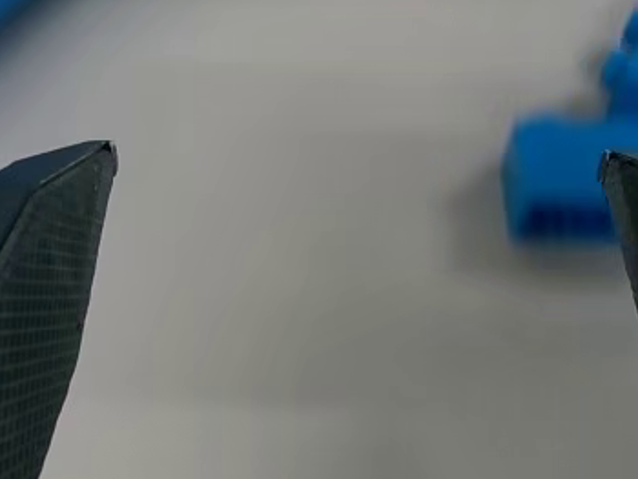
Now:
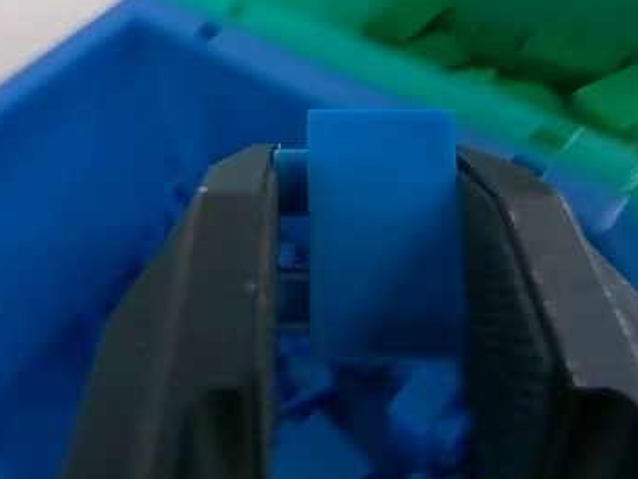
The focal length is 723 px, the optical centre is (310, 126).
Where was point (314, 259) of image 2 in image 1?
on the gripper
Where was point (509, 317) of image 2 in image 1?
on the gripper
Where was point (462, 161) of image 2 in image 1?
on the gripper
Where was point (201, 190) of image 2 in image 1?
on the gripper
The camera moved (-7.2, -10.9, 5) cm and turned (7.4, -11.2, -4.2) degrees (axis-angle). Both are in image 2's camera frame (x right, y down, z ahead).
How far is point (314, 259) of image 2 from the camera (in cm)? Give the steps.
Match in image 1: it moves with the camera, so can't triangulate
Depth ~ 8.6 cm
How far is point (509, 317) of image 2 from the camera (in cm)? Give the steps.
Match in image 1: it moves with the camera, so can't triangulate
Depth ~ 6.5 cm
